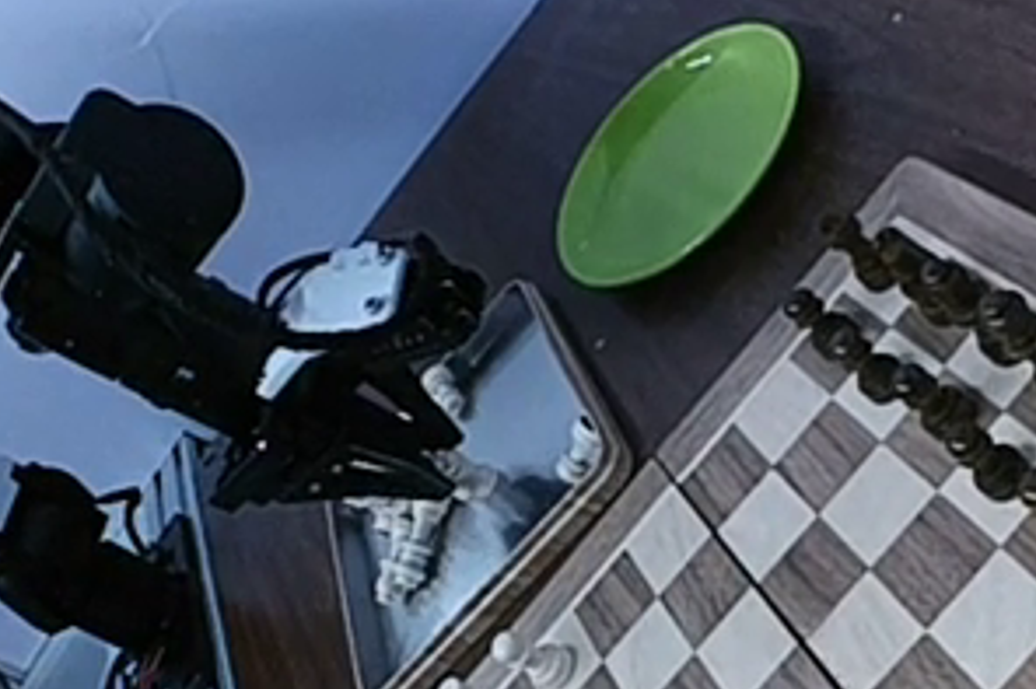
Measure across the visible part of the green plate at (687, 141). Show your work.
Physical size ≈ 15.0 cm
Edges: (567, 269), (789, 46)
Size in the image = √((789 - 567)² + (269 - 46)²) = 315 px
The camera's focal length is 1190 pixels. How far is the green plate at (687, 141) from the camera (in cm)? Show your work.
Depth = focal length × physical size / size in the image = 1190 × 15.0 / 315 = 56.7 cm
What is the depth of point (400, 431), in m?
0.503
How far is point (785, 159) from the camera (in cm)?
51.8
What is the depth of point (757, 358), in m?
0.419
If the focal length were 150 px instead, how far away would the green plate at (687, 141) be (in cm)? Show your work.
Depth = focal length × physical size / size in the image = 150 × 15.0 / 315 = 7.1 cm
